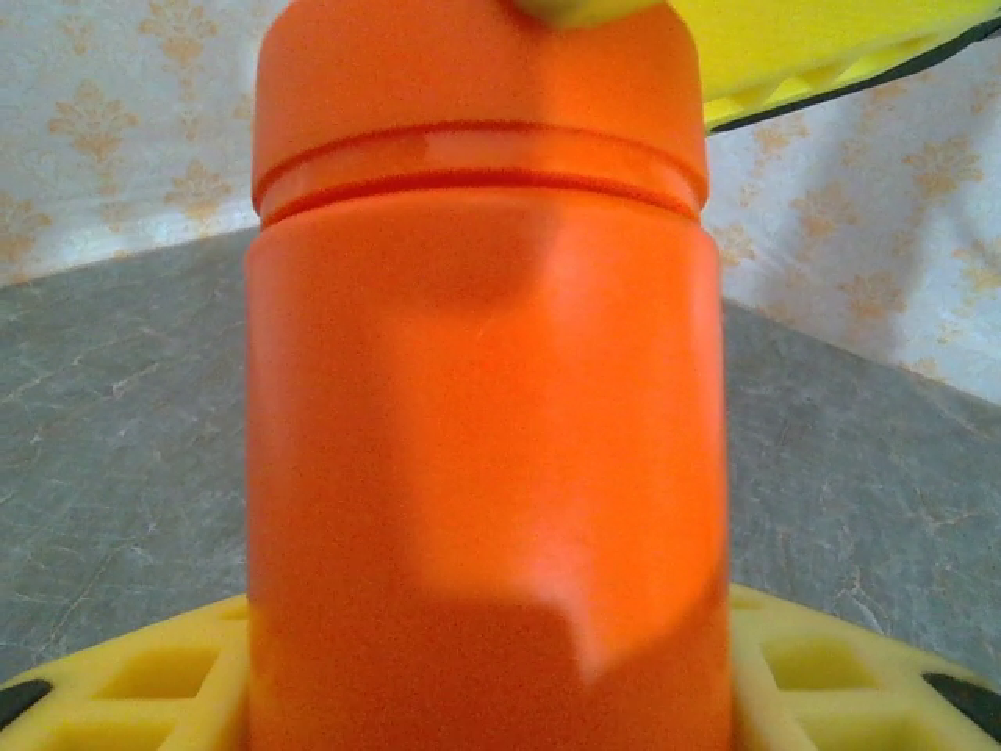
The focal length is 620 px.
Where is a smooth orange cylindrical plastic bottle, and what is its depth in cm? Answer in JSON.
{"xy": [488, 484], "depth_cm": 5.0}
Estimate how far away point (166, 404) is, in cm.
34.5
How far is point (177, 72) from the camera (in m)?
0.464
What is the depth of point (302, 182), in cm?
5.5
